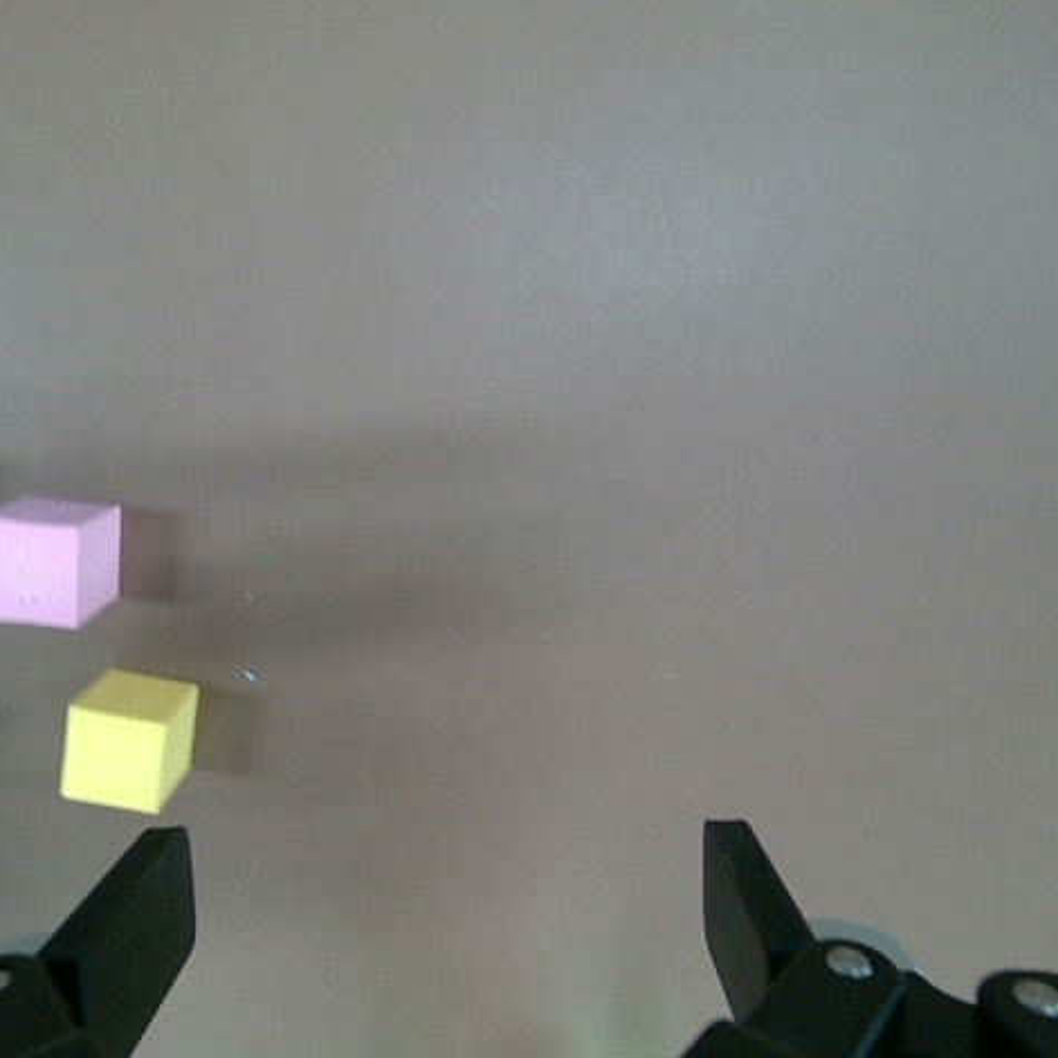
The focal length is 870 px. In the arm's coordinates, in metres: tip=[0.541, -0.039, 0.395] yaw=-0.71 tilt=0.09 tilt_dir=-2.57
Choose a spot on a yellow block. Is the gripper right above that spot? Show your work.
Yellow block: pixel (133, 722)
Where the gripper would land: (499, 487)
Offset right in the picture ≈ -0.226 m
Offset up in the picture ≈ -0.133 m
Picture right, in the arm's axes = (cos(yaw), sin(yaw)) = (cos(-0.71), sin(-0.71)) = (0.758, -0.652)
Picture up, in the arm's axes = (-sin(yaw), cos(yaw)) = (0.652, 0.758)
Move = offset right × picture right + offset up × picture up = -0.226 × (0.758, -0.652) + (-0.133) × (0.652, 0.758) = (-0.258, 0.047) m
Target = tip + move = (0.541, -0.039) + (-0.258, 0.047) = (0.283, 0.008) m
Distance to move = √((-0.258)² + 0.047²) = 0.262 m
Lined up (within 0.02 m)? 0.262 ≥ 0.02, so no
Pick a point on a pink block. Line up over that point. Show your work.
Pink block: pixel (48, 553)
Where the gripper would land: (499, 487)
Offset right in the picture ≈ -0.263 m
Offset up in the picture ≈ -0.026 m
Picture right, in the arm's axes = (cos(yaw), sin(yaw)) = (cos(-0.71), sin(-0.71)) = (0.758, -0.652)
Picture up, in the arm's axes = (-sin(yaw), cos(yaw)) = (0.652, 0.758)
Move = offset right × picture right + offset up × picture up = -0.263 × (0.758, -0.652) + (-0.026) × (0.652, 0.758) = (-0.216, 0.152) m
Target = tip + move = (0.541, -0.039) + (-0.216, 0.152) = (0.325, 0.113) m
Distance to move = √((-0.216)² + 0.152²) = 0.264 m
Lined up to begin with (within 0.02 m)? 0.264 ≥ 0.02, so no
